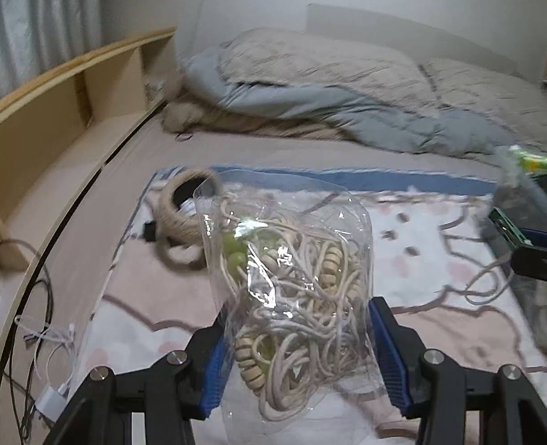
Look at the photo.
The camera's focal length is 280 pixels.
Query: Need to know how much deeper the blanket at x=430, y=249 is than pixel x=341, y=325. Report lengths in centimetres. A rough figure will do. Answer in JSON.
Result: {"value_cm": 34}
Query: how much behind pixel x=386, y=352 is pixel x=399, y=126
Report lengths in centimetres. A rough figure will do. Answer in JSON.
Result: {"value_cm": 63}
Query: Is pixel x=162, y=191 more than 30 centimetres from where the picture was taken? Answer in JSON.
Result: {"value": true}
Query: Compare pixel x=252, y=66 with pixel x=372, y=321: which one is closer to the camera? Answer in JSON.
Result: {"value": "pixel x=372, y=321"}
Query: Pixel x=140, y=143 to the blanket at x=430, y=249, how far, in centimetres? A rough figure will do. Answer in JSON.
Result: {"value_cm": 77}
